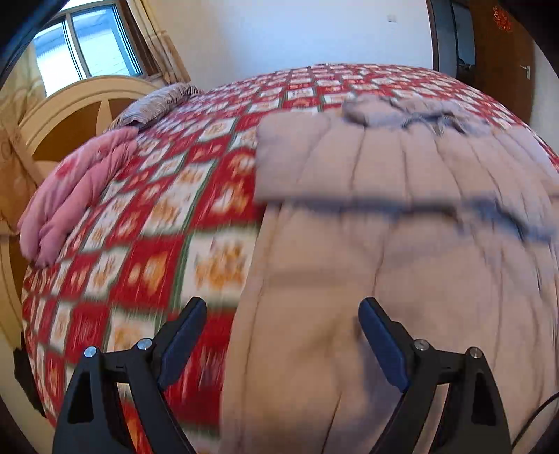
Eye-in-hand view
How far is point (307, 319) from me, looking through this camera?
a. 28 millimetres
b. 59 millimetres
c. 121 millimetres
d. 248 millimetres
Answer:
c. 121 millimetres
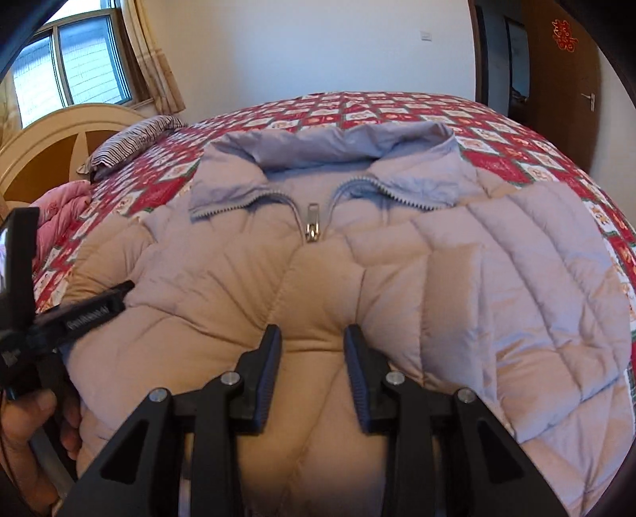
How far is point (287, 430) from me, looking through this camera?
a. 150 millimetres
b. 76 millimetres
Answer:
b. 76 millimetres
